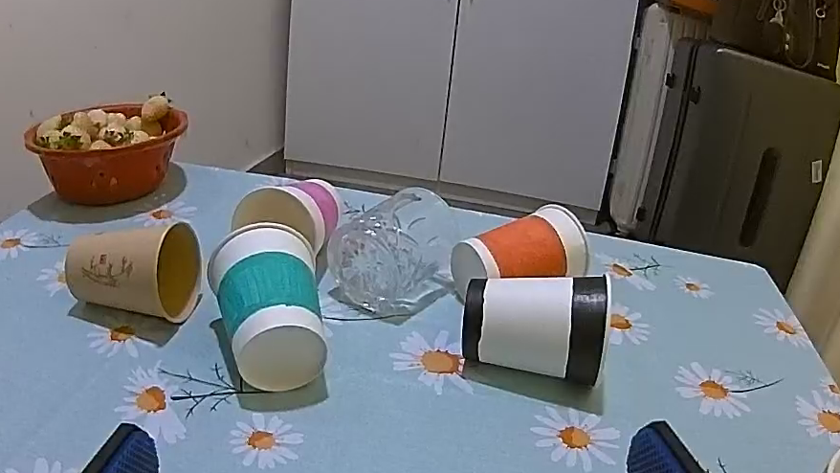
To grasp the black-and-white paper cup at (537,326), what opening width is needed (metres)? Use a full sentence.
Answer: The black-and-white paper cup at (537,326) is approximately 0.059 metres in width.
Work out how long the black-and-white paper cup at (537,326) is. [metres] Use a full sentence.
Answer: In the real world, the longest dimension of the black-and-white paper cup at (537,326) is about 0.090 metres.
Kindly provide the distance between the orange-sleeved paper cup at (520,247) and the black-and-white paper cup at (537,326). [metres] Use a full sentence.
Answer: The actual distance between the orange-sleeved paper cup at (520,247) and the black-and-white paper cup at (537,326) is close to 0.096 metres.
Which one is more distant from the lens: the little drawing or the orange-sleeved paper cup at (520,247)? Use a full sentence.
Answer: When the little drawing and the orange-sleeved paper cup at (520,247) are compared by camera distance, the farther is the orange-sleeved paper cup.
